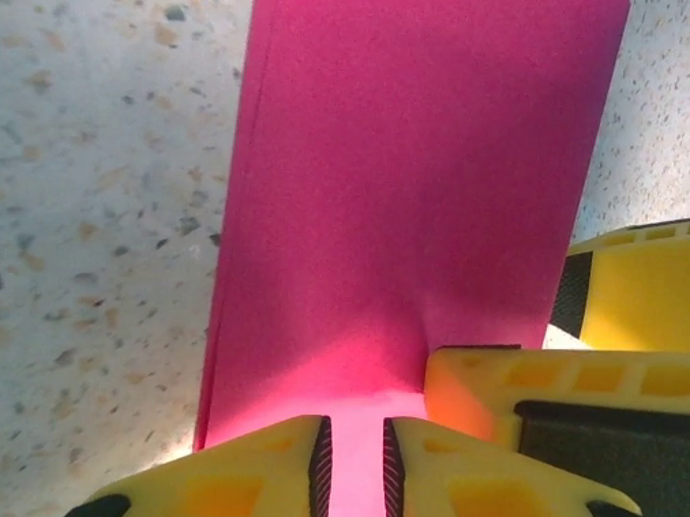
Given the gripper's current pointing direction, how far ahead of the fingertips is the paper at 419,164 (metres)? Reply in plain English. In the gripper's forward direction, the gap from the tips to the paper at 419,164 measures 0.039 metres.
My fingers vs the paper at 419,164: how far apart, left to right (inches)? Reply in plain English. The left/right gap between the gripper fingers and the paper at 419,164 measures 0.5 inches to the right.
